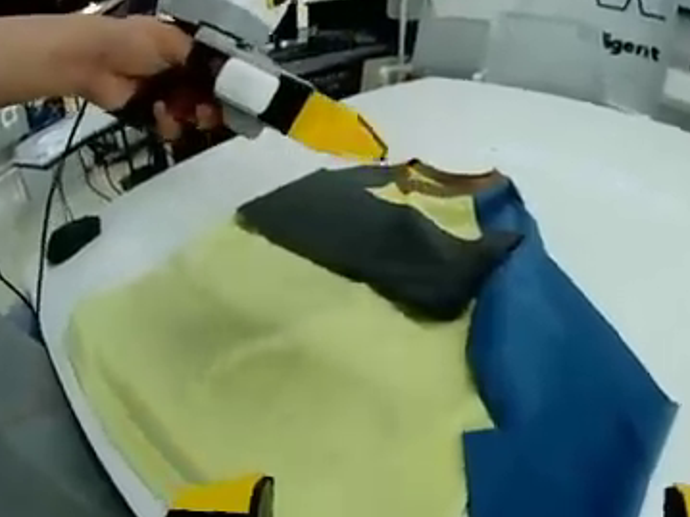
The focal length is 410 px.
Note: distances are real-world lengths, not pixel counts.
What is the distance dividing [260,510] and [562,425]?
0.178m

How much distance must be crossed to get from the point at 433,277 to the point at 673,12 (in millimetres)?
2033

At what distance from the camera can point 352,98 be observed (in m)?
0.958

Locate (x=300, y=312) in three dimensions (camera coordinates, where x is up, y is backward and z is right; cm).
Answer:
(-4.0, -30.7, -3.4)

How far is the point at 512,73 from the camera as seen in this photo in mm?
1383

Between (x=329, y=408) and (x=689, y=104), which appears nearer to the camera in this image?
(x=329, y=408)

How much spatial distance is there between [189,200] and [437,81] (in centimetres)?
87.6

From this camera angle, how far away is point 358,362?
257 mm

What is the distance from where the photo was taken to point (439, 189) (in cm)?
40.8

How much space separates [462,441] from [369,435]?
0.051 meters

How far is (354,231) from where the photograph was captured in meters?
0.386

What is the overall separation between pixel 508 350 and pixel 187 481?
21.0 cm

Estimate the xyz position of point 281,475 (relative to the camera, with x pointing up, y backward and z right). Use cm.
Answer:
(-11.4, -19.6, -4.0)

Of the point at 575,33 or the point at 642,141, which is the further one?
the point at 575,33

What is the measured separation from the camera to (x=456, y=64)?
2300mm

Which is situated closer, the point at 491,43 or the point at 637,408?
the point at 637,408

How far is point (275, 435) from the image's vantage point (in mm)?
219

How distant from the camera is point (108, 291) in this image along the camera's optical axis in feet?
1.256

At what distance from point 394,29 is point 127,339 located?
2815mm

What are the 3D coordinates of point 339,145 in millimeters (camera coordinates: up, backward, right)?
(63, -221, -5)

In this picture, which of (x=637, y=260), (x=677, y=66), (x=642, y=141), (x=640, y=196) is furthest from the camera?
(x=677, y=66)

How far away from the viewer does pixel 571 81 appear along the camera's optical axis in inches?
51.63

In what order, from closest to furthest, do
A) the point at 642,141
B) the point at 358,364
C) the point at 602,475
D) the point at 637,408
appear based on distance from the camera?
the point at 602,475
the point at 637,408
the point at 358,364
the point at 642,141
